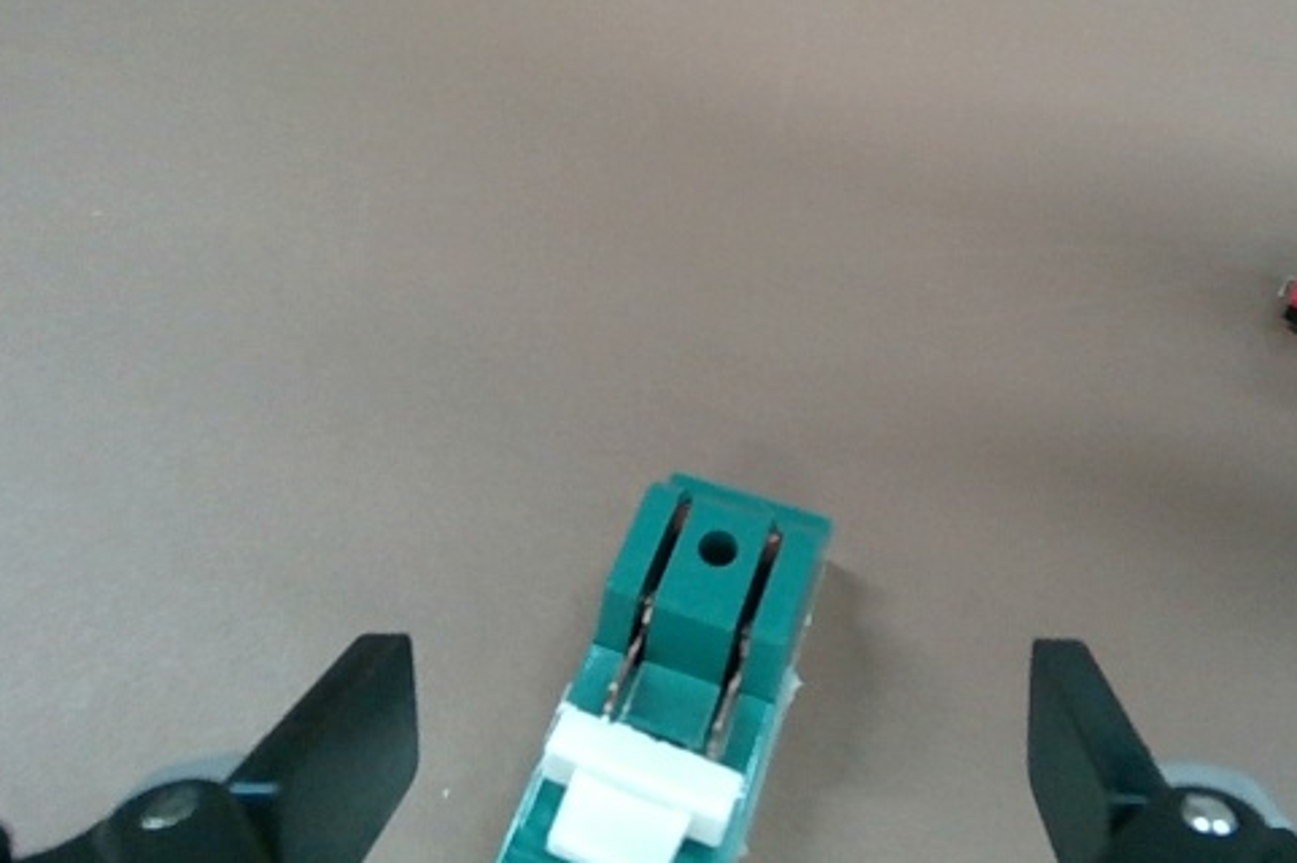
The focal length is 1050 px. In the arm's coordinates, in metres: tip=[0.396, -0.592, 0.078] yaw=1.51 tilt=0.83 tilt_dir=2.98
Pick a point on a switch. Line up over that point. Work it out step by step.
Switch: at (667, 724)
Spot straight below the gripper: (713, 788)
Gap right in the image ≈ -0.010 m
Gap up in the image ≈ 0.016 m
Image right, in the arm's axes = (cos(yaw), sin(yaw)) = (cos(1.51), sin(1.51)) = (0.061, 0.998)
Image up, in the arm's axes = (-sin(yaw), cos(yaw)) = (-0.998, 0.061)
Move = gap right × image right + gap up × image up = -0.010 × (0.061, 0.998) + 0.016 × (-0.998, 0.061) = (-0.017, -0.009) m
Goal = tip + move = (0.396, -0.592) + (-0.017, -0.009) = (0.379, -0.601) m
Length of the move = √((-0.017)² + (-0.009)²) = 0.019 m
Lined up before moving (within 0.02 m)? 0.019 < 0.02, so yes
